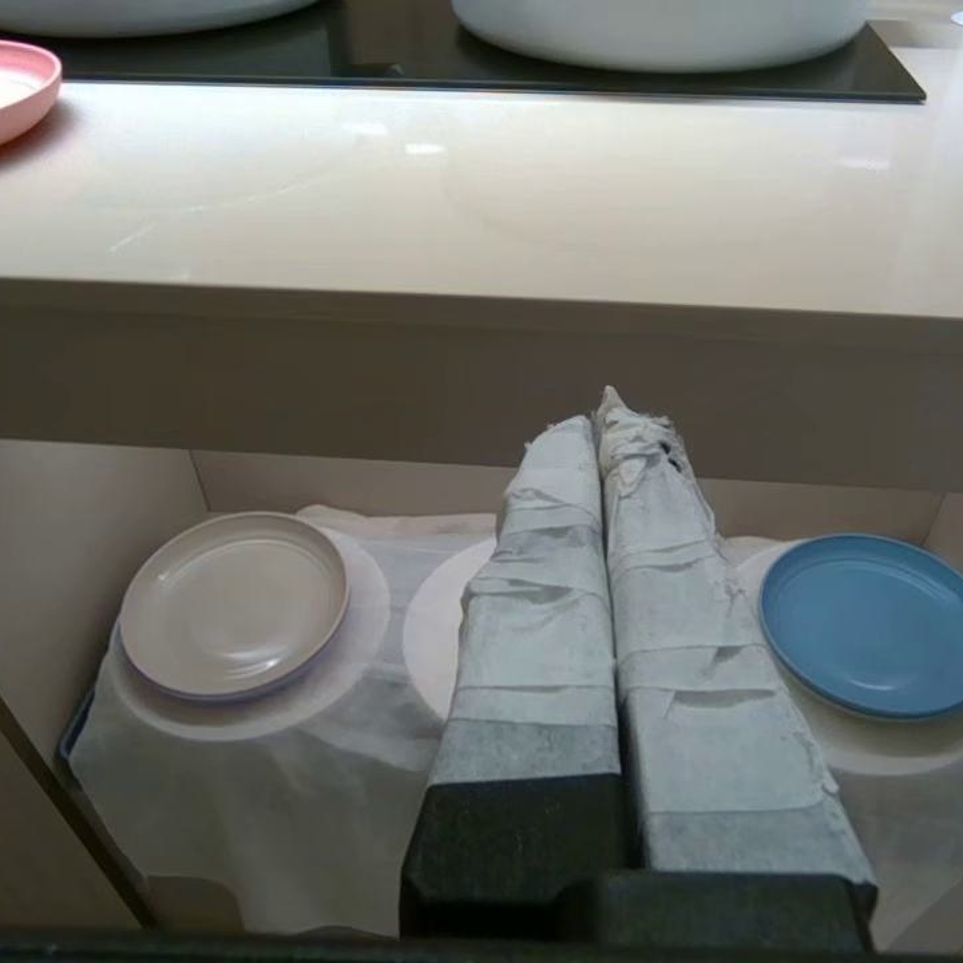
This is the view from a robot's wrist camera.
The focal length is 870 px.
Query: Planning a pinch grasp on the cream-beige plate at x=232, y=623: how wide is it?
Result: About 188 mm, judging by the image.
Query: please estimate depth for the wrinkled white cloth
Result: 673 mm.
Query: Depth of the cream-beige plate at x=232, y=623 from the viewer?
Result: About 742 mm.
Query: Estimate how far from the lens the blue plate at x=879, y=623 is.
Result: I'd say 742 mm.
